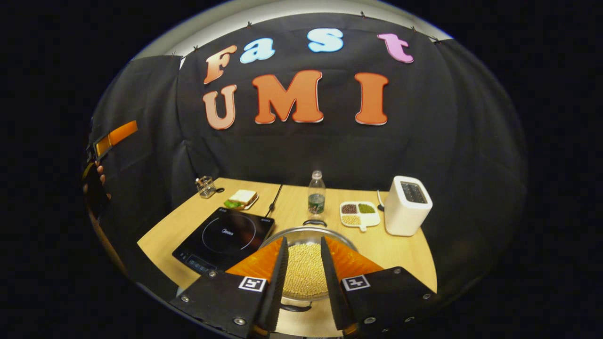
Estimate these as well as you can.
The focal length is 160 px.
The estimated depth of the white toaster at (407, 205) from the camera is 38.0 cm.
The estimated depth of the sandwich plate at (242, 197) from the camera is 65.5 cm.
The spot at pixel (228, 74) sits 66.7 cm from the camera.
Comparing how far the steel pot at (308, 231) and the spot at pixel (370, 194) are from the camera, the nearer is the steel pot at (308, 231).
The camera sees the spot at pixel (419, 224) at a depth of 37.6 cm.
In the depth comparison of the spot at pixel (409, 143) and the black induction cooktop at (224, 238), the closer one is the black induction cooktop at (224, 238).
